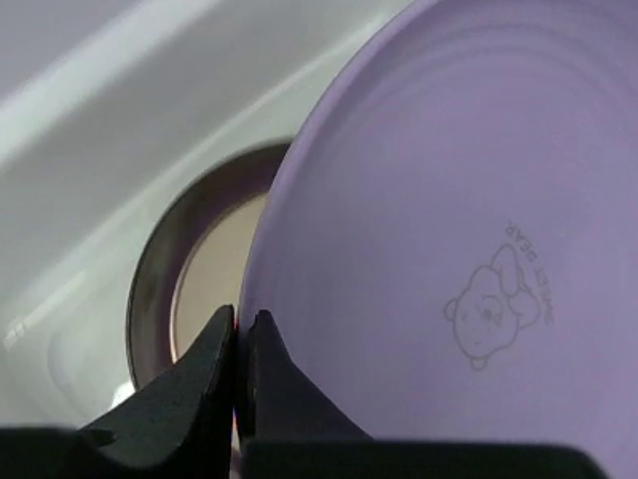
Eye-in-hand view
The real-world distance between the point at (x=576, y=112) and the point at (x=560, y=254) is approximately 4.6 cm.
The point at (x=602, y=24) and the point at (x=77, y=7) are 31.6 cm apart.
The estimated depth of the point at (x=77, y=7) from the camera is 38.5 cm.
